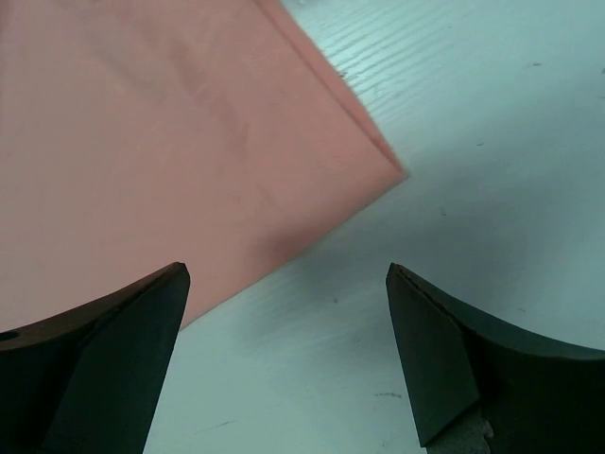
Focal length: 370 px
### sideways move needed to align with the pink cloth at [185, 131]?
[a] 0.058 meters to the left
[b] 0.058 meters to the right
[a] 0.058 meters to the left

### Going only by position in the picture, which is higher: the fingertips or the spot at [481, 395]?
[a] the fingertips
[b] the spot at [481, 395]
[a] the fingertips

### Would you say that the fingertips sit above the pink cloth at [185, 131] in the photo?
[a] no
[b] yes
[a] no

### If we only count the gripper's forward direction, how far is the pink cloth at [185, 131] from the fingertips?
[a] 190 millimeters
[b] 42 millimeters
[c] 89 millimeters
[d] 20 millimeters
[c] 89 millimeters

